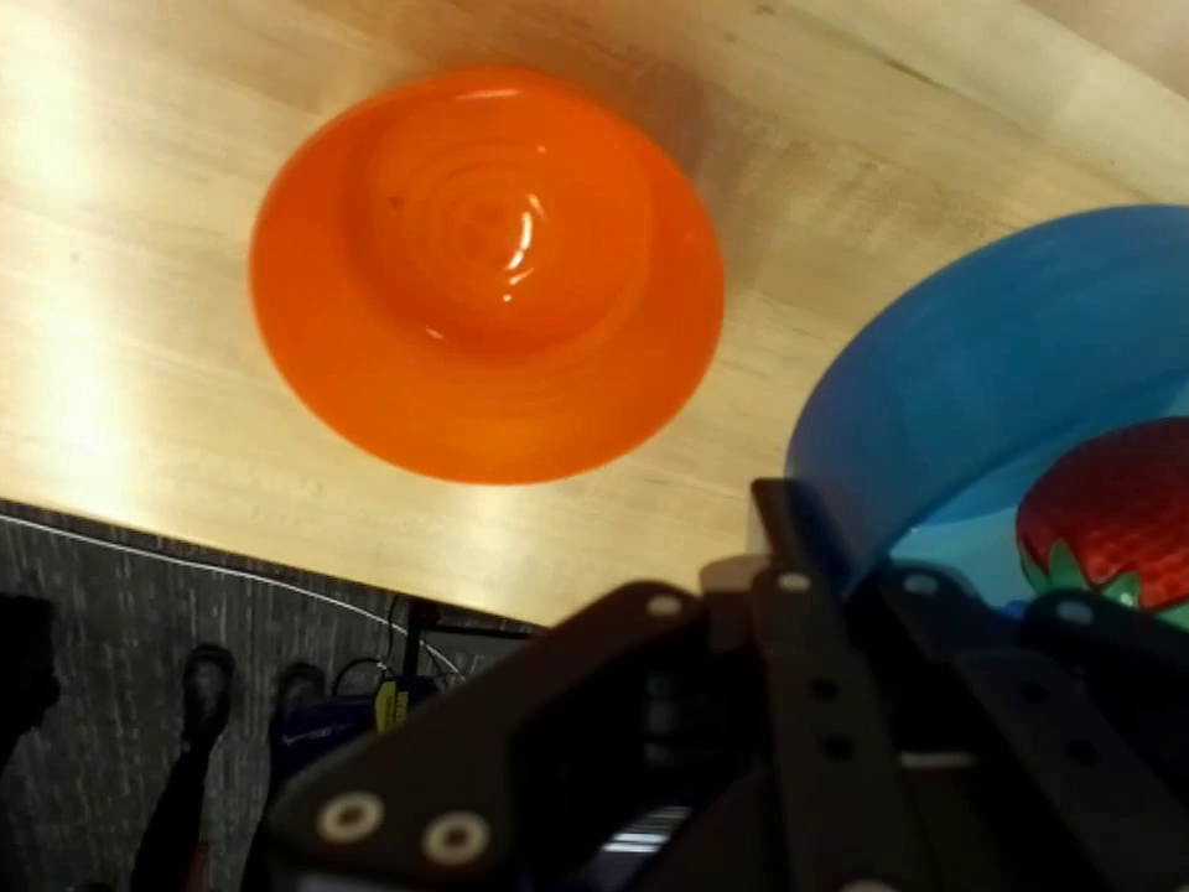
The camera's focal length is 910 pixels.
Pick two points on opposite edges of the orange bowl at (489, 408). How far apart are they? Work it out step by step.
Physical size ≈ 11.7 cm
Edges: (366, 451), (609, 110)
Apparent size = √((609 - 366)² + (451 - 110)²) = 419 px
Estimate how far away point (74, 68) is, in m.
0.23
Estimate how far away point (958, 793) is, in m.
0.09
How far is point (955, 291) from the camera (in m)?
0.14
